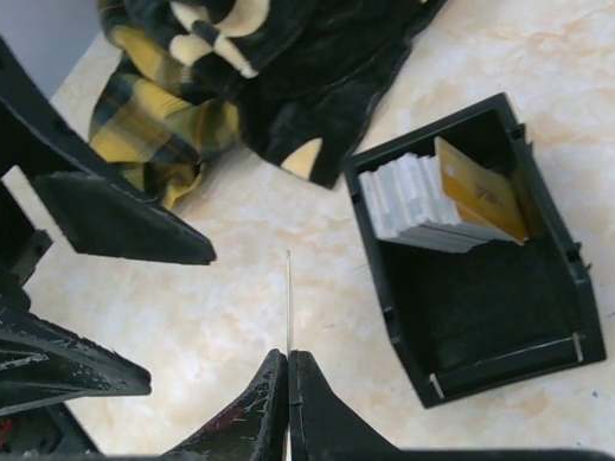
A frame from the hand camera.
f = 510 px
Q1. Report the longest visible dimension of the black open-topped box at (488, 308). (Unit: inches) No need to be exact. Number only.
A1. 7

